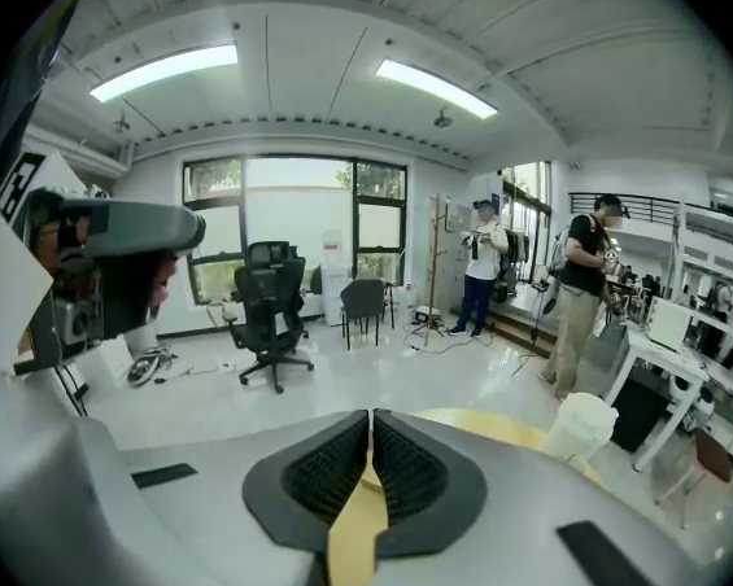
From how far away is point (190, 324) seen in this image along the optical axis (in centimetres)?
232.2

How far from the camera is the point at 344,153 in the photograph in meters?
2.68

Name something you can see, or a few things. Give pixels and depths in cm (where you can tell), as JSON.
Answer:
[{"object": "cup", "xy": [584, 429]}, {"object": "table", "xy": [502, 429], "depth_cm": 31.6}]

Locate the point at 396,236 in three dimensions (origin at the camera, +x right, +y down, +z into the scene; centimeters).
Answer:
(53.0, -101.7, 345.5)

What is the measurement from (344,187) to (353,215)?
0.48 metres

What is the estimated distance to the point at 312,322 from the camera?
9.512 ft

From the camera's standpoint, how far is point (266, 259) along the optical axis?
4.123 feet

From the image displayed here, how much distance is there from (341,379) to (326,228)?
2.31 metres

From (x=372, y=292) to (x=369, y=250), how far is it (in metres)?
1.62

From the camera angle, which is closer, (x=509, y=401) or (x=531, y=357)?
(x=509, y=401)

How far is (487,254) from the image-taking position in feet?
6.74

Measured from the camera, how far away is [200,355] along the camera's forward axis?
1.84m

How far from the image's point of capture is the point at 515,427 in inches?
12.47

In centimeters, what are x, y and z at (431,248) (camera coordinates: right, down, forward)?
(99.0, -69.7, 291.1)

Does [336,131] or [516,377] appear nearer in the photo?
[516,377]

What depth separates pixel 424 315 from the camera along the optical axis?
280.0cm

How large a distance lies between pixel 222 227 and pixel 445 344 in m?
3.48

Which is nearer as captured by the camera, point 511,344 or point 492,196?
point 511,344
